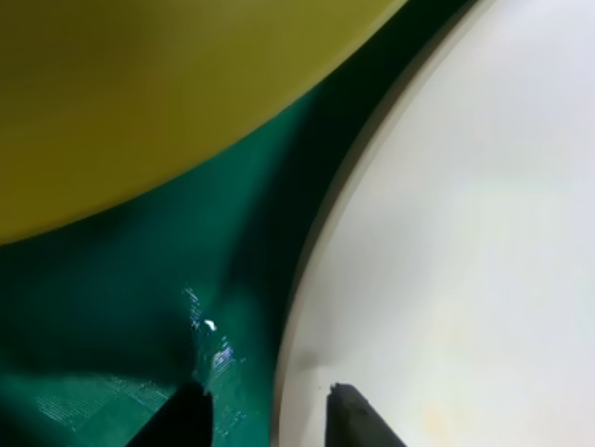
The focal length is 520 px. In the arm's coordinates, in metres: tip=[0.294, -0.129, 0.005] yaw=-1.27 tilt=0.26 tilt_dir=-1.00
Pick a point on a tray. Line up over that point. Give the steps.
Tray: pixel (77, 337)
Where the gripper would land: (251, 372)
Error right in the picture ≈ -0.033 m
Error up in the picture ≈ 0.012 m
Picture right, in the arm's axes = (cos(yaw), sin(yaw)) = (cos(-1.27), sin(-1.27)) = (0.296, -0.955)
Picture up, in the arm's axes = (-sin(yaw), cos(yaw)) = (0.955, 0.296)
Move = error right * picture right + error up * picture up = -0.033 * (0.296, -0.955) + 0.012 * (0.955, 0.296) = (0.002, 0.035) m
New position = tip + move = (0.294, -0.129) + (0.002, 0.035) = (0.296, -0.094) m
Length of the move = sqrt(0.002^2 + 0.035^2) = 0.035 m
Already lined up (within 0.02 m)? 0.035 >= 0.02, so no
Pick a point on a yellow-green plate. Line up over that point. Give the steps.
Yellow-green plate: pixel (45, 82)
Where the gripper would land: (251, 372)
Error right in the picture ≈ -0.031 m
Error up in the picture ≈ 0.058 m
Picture right, in the arm's axes = (cos(yaw), sin(yaw)) = (cos(-1.27), sin(-1.27)) = (0.296, -0.955)
Picture up, in the arm's axes = (-sin(yaw), cos(yaw)) = (0.955, 0.296)
Move = error right * picture right + error up * picture up = -0.031 * (0.296, -0.955) + 0.058 * (0.955, 0.296) = (0.046, 0.047) m
New position = tip + move = (0.294, -0.129) + (0.046, 0.047) = (0.340, -0.082) m
Length of the move = sqrt(0.046^2 + 0.047^2) = 0.066 m
Already lined up (within 0.02 m)? 0.066 >= 0.02, so no
